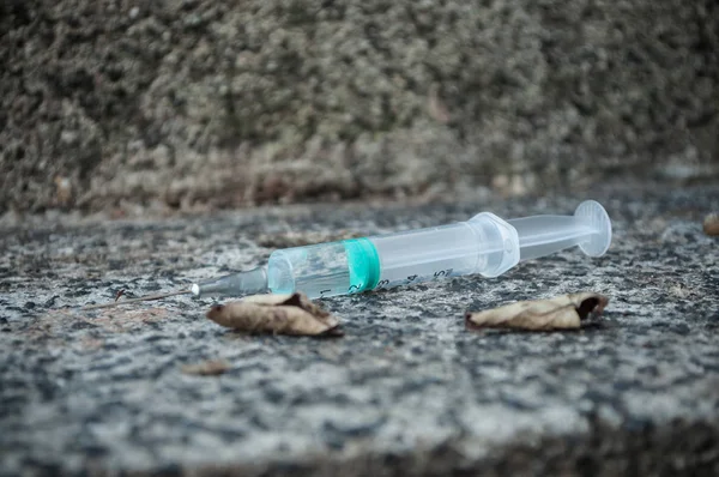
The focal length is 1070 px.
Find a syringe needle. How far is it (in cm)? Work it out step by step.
Location: (137, 300)
Edges: (80, 308), (191, 291)
Size in pixels = sqrt((191 - 80)^2 + (308 - 291)^2) = 112 px
True size: about 3.1 cm
Distance = focal length * true size / size in pixels = 1070 * 3.1 / 112 = 29.6 cm
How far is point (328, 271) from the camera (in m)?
0.30
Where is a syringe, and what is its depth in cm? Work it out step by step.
Location: (417, 254)
Edges: (191, 290), (608, 225)
Size in pixels = sqrt((608 - 191)^2 + (290 - 225)^2) = 422 px
True size: about 12.2 cm
Distance = focal length * true size / size in pixels = 1070 * 12.2 / 422 = 30.9 cm
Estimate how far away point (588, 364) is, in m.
0.25
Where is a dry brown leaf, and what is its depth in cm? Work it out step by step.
Location: (541, 313)
Edges: (465, 321), (608, 302)
Size in pixels = sqrt((608 - 465)^2 + (321 - 302)^2) = 144 px
True size: about 3.6 cm
Distance = focal length * true size / size in pixels = 1070 * 3.6 / 144 = 26.8 cm
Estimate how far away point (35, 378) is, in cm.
24.4
